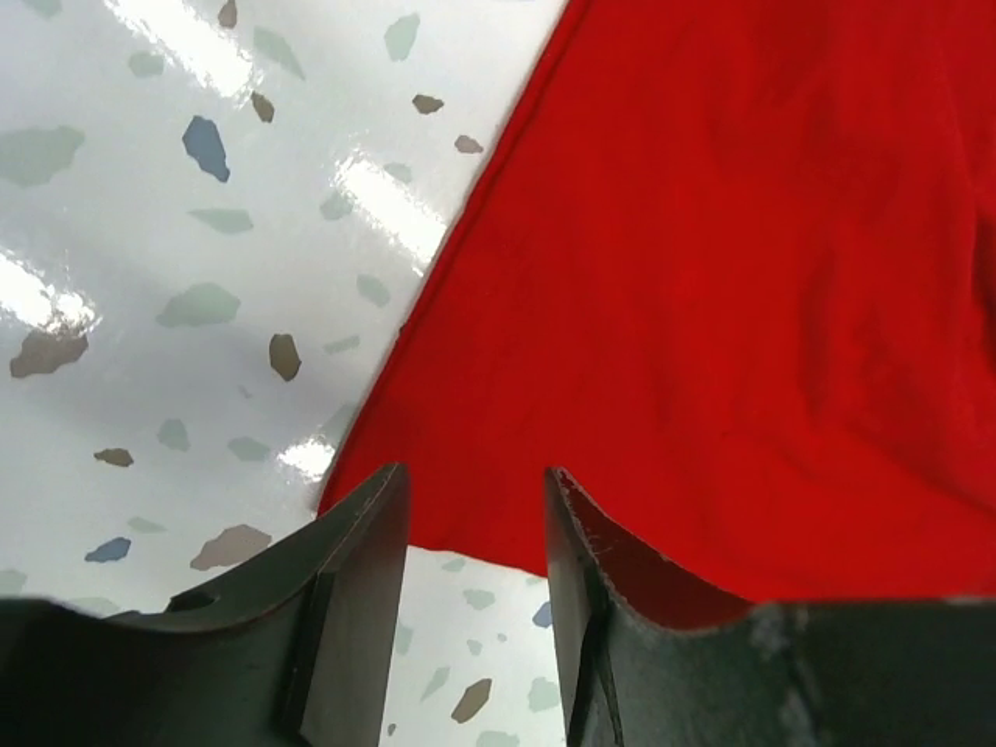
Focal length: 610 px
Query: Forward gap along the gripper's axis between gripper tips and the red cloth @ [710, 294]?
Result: Roughly 9.7 centimeters.
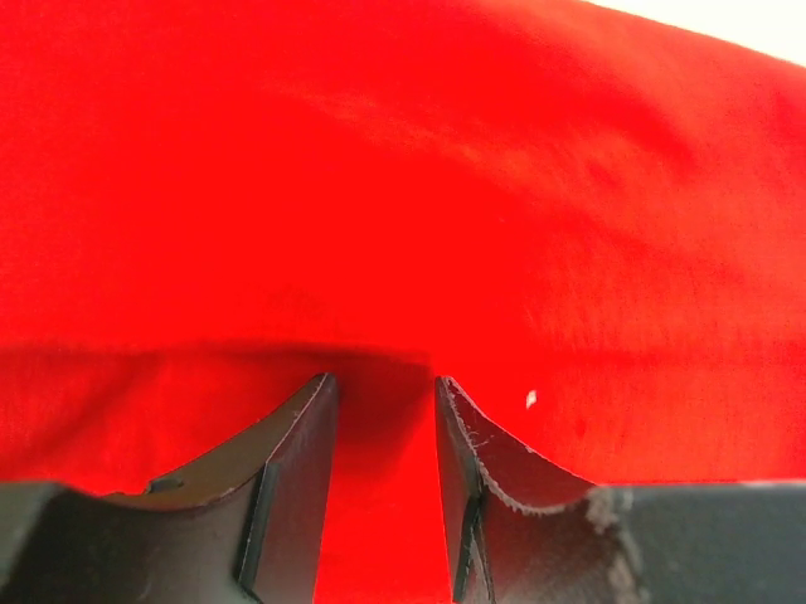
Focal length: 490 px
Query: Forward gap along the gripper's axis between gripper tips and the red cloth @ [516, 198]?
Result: Roughly 5.2 centimeters.
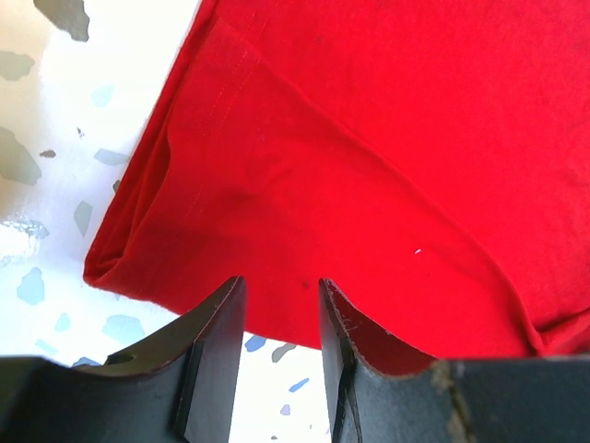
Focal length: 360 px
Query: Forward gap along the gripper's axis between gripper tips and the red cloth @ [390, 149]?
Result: Roughly 10.1 centimeters.
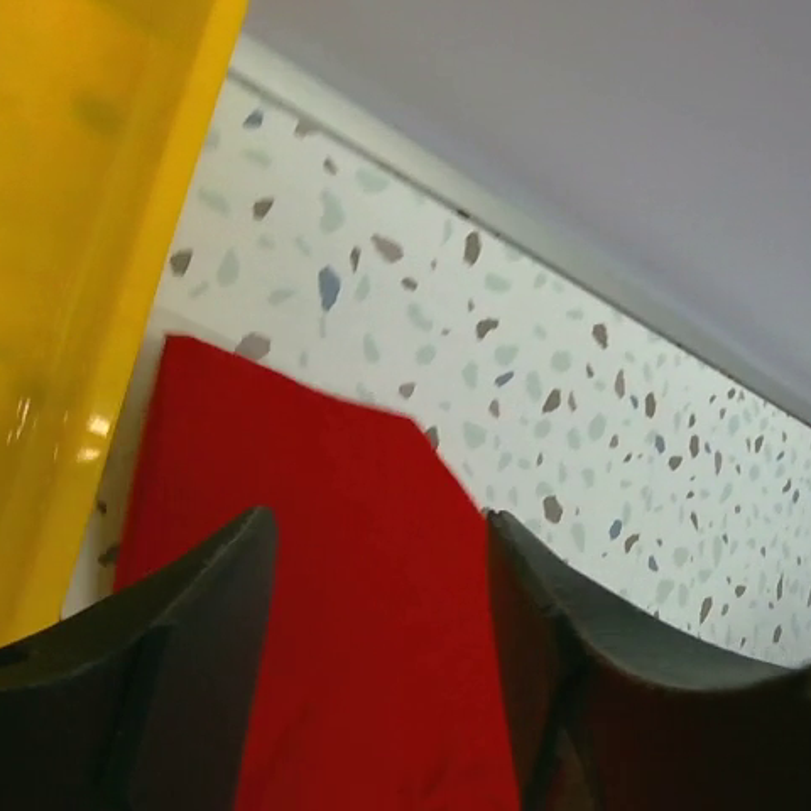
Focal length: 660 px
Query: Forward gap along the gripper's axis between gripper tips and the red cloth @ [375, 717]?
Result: Roughly 3.0 centimeters.
